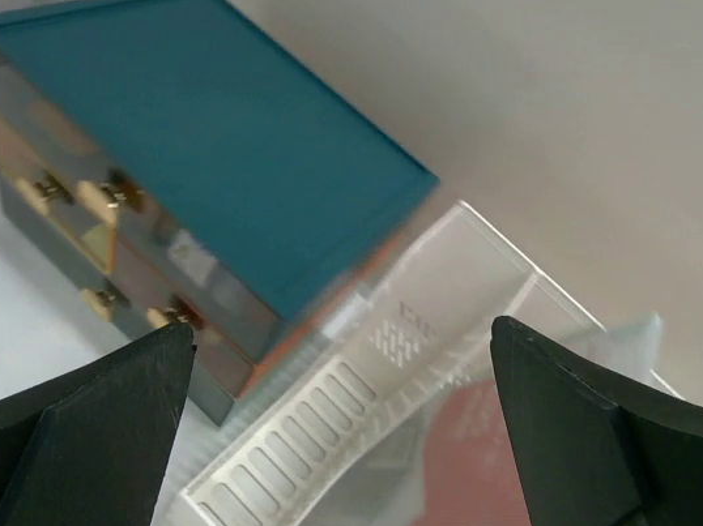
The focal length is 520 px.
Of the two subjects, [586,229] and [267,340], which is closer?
[267,340]

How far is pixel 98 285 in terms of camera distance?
0.496 meters

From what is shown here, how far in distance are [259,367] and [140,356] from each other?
11.72 inches

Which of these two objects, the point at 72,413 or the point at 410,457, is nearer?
the point at 72,413

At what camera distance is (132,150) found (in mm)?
367

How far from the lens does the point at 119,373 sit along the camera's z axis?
4.11 inches

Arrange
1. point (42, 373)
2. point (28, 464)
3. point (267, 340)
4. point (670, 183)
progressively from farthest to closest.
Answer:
point (42, 373) > point (670, 183) > point (267, 340) > point (28, 464)

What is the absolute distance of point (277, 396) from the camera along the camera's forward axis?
0.551 meters

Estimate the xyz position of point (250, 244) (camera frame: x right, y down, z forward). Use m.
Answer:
(-0.070, -0.013, 0.361)

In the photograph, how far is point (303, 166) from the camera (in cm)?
42.6

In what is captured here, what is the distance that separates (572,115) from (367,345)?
0.311 m

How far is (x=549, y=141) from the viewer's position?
1.507ft

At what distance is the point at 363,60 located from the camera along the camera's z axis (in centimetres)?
52.8

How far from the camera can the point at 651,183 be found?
16.79 inches

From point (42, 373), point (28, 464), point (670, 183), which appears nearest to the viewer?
point (28, 464)

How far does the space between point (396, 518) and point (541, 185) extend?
12.54 inches

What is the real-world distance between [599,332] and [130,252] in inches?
14.70

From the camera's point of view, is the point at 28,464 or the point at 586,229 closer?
the point at 28,464

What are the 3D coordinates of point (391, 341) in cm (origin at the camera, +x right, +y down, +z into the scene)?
(4.3, 8.4, 55.4)

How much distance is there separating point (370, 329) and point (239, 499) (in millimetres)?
210

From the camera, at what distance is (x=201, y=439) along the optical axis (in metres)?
0.498

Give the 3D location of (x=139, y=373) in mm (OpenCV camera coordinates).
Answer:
(-47, 24, 113)

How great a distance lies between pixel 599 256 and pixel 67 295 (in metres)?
0.529
